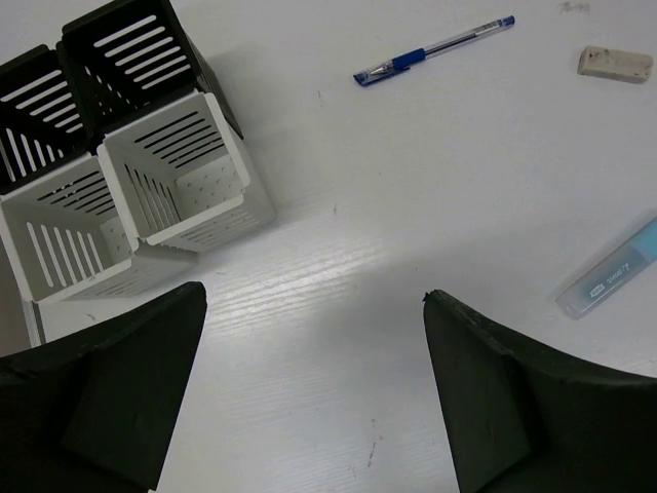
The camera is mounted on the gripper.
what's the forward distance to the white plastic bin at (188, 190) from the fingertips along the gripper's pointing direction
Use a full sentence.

Along the gripper's pointing direction, the white plastic bin at (188, 190) lies ahead of the fingertips by 19 cm.

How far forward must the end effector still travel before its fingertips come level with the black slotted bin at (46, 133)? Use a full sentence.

The axial distance from the jaws to the black slotted bin at (46, 133) is 21 cm.

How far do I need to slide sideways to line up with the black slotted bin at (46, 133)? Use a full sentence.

With respect to the gripper tips, the lateral displacement of the black slotted bin at (46, 133) is 23 cm to the left.

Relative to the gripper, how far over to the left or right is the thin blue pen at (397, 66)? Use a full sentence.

Relative to the jaws, the side-to-side position of the thin blue pen at (397, 66) is 6 cm to the right.

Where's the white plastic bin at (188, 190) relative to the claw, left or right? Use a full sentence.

Measured against the claw, the white plastic bin at (188, 190) lies left.

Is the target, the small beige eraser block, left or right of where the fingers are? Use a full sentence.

For alignment with the small beige eraser block, the direction of travel is right.

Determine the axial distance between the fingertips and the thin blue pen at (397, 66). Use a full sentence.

Looking down the gripper's axis, the fingertips are behind the thin blue pen at (397, 66) by 27 cm.

